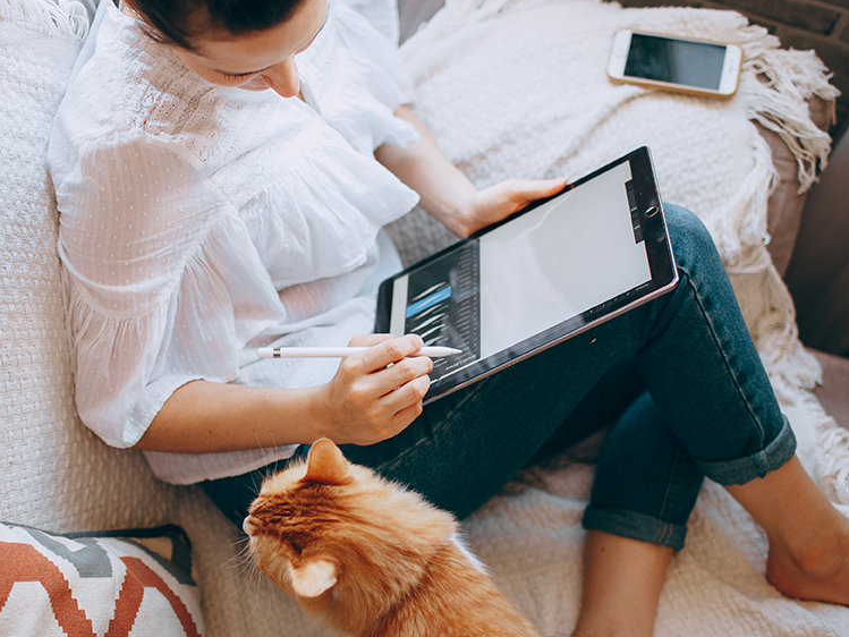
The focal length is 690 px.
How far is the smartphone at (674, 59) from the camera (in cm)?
115.2
